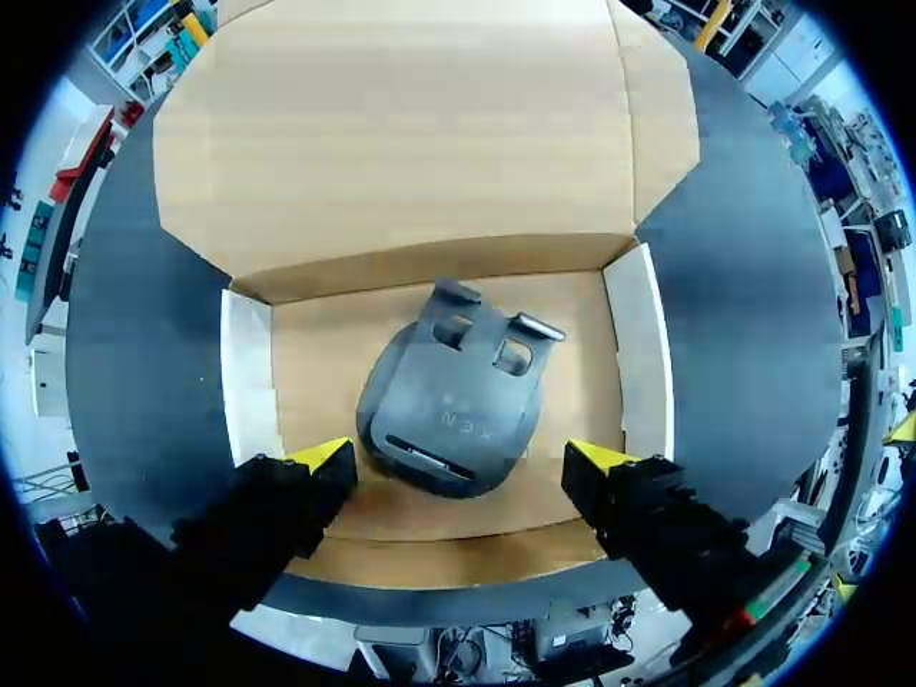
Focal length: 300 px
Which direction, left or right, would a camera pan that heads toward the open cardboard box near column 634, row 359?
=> Right.
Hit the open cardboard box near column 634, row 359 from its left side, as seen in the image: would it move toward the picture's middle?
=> No.
